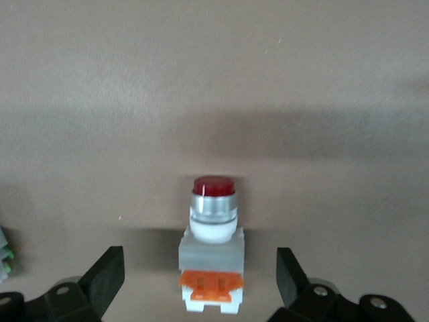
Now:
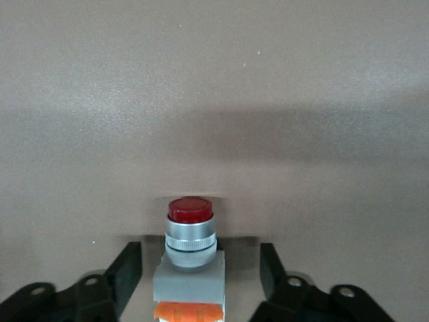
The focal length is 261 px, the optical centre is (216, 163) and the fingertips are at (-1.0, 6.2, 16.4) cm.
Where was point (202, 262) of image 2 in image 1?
[224, 234]
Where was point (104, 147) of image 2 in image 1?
[124, 142]
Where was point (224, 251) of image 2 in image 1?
[243, 229]
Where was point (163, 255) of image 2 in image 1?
[187, 230]
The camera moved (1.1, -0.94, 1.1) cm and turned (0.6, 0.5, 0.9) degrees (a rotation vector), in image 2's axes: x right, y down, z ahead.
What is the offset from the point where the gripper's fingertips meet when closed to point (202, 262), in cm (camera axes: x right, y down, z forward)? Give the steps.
In image 1: (224, 234)
Lens distortion: small
Without the rotation = (224, 234) rotated by (-0.6, -0.5, -0.9) degrees = (223, 237)
Shift in y = 237 - 262 = -25 px
Pixels from centre = 237 - 163 = 74 px
Depth = (focal length × move down - pixels from centre × move ahead) / shift = (261 × (-0.94) - 74 × 1.1) / (-25) = (-245.34 - 81.4) / (-25) = -326.74 / (-25) = 13.1 cm
Right of the camera = (x - centre x) × depth / focal length = (202 - 216) × 13.1 / 261 = -0.7 cm
Down from the camera = (y - centre y) × depth / focal length = (262 - 163) × 13.1 / 261 = 5.0 cm
Offset = (right, down, depth) - fingertips = (-0.7, 5.0, 13.1) - (-1.0, 6.2, 16.4) = (0.3, -1.2, -3.3) cm
If I closed now, would that point be between the fingertips? maybe
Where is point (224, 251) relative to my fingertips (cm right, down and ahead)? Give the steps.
In image 1: (243, 229)
Lens distortion: small
Without the rotation = (243, 229) rotated by (-0.6, -0.5, -0.9) degrees = (242, 231)
Shift in y = 231 - 251 = -20 px
Pixels from centre = 231 - 163 = 68 px
Depth = (focal length × move down - pixels from centre × move ahead) / shift = (261 × (-0.94) - 68 × 1.1) / (-20) = (-245.34 - 74.8) / (-20) = -320.14 / (-20) = 16.0 cm
Right of the camera = (x - centre x) × depth / focal length = (224 - 216) × 16.0 / 261 = 0.5 cm
Down from the camera = (y - centre y) × depth / focal length = (251 - 163) × 16.0 / 261 = 5.4 cm
Offset = (right, down, depth) - fingertips = (0.5, 5.4, 16.0) - (-1.0, 6.2, 16.4) = (1.5, -0.8, -0.4) cm
If I closed now, would that point be between the fingertips? yes
